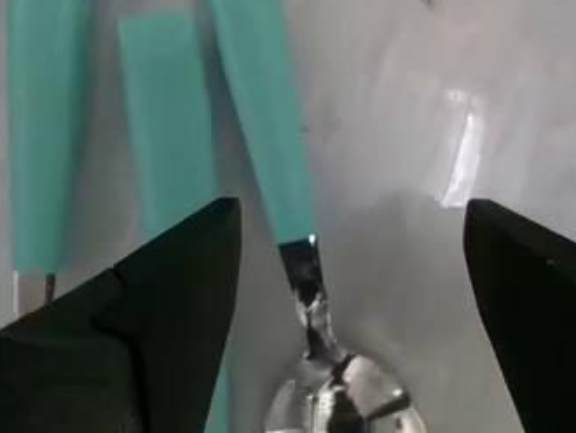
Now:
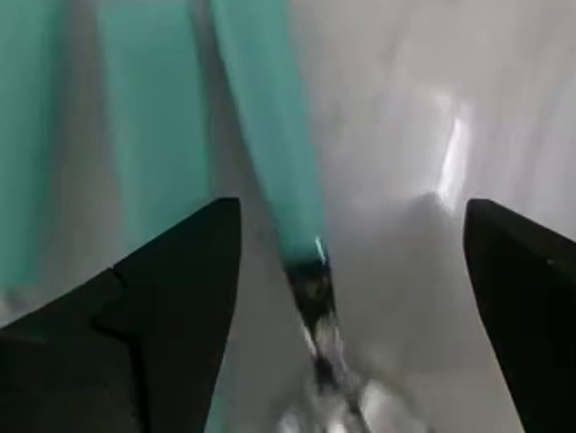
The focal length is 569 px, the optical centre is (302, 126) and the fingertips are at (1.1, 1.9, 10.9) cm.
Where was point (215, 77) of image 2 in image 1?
[220, 86]
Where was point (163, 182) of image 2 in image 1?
[175, 180]
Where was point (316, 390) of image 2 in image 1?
[314, 363]
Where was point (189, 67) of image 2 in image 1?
[196, 77]
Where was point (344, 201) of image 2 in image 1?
[339, 194]
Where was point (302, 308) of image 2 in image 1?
[297, 287]
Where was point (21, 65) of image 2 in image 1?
[48, 78]
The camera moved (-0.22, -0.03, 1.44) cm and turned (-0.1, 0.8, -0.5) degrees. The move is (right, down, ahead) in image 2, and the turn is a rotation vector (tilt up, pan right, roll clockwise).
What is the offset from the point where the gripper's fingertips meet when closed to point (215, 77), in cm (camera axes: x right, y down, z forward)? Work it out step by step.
Same point in image 1: (220, 86)
Lens distortion: small
Without the rotation = (220, 86) rotated by (0.1, -0.8, 0.5) degrees = (212, 84)
Parallax in y = 84 - 77 = 7 px, too small to triangulate
Estimated depth ~ 12.3 cm
Right of the camera = (x - centre x) * depth / focal length = (215 - 302) * 12.3 / 569 = -1.9 cm
Down from the camera = (y - centre y) * depth / focal length = (77 - 126) * 12.3 / 569 = -1.1 cm
Offset = (right, down, depth) - fingertips = (-1.9, -1.1, 12.3) - (1.1, 1.9, 10.9) = (-3.0, -3.0, 1.4) cm
Would closing now pinch that exact spot? no
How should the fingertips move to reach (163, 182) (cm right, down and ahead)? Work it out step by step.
Same point in image 1: (175, 180)
Lens distortion: small
Without the rotation = (175, 180) rotated by (0.1, -0.8, 0.5) degrees = (166, 178)
Parallax in y = 178 - 182 = -4 px, too small to triangulate
Estimated depth ~ 11.5 cm
Right of the camera = (x - centre x) * depth / focal length = (163 - 302) * 11.5 / 569 = -2.8 cm
Down from the camera = (y - centre y) * depth / focal length = (182 - 126) * 11.5 / 569 = 1.1 cm
Offset = (right, down, depth) - fingertips = (-2.8, 1.1, 11.5) - (1.1, 1.9, 10.9) = (-3.9, -0.8, 0.6) cm
Would closing now pinch that exact spot? maybe
